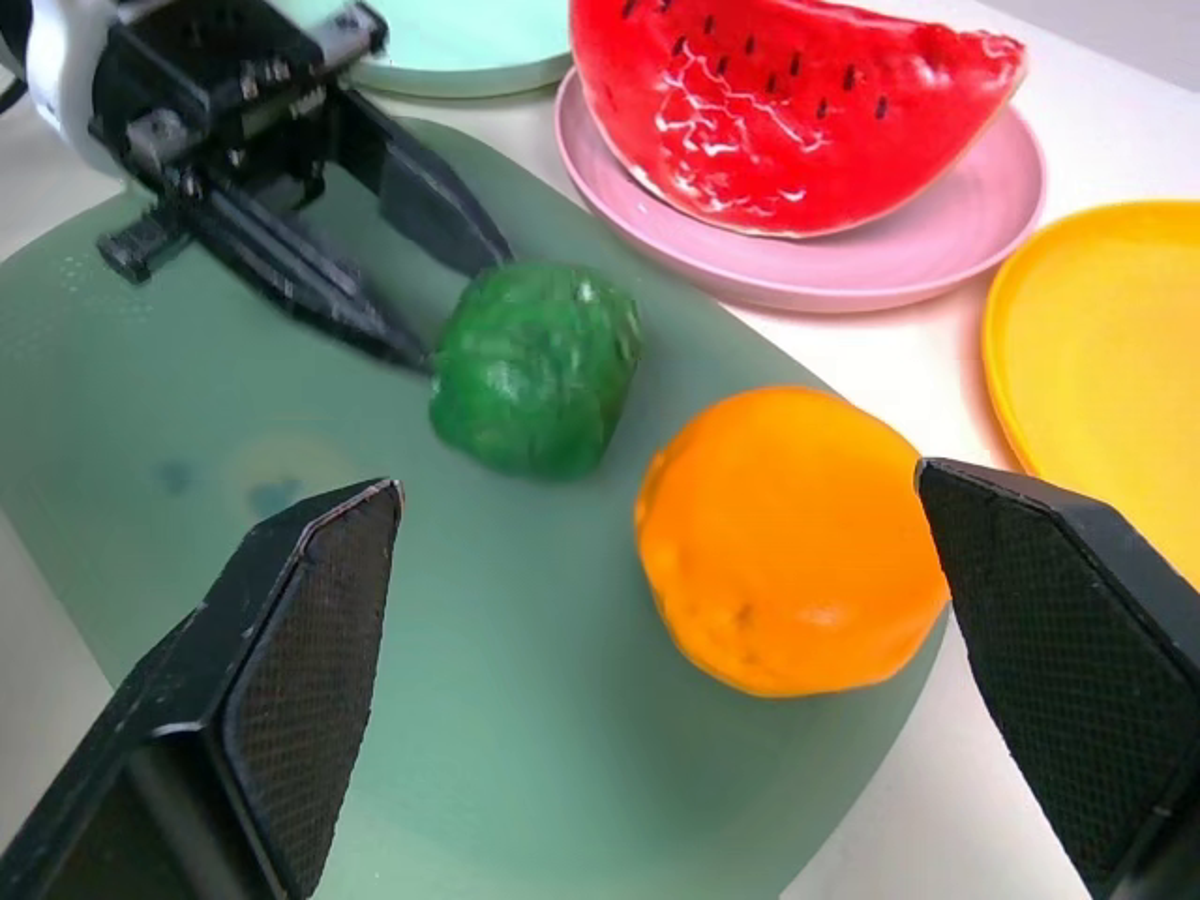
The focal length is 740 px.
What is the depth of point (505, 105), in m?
0.331
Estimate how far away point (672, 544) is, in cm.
16.2
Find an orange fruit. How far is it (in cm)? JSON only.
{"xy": [790, 554], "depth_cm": 15.6}
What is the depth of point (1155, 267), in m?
0.284
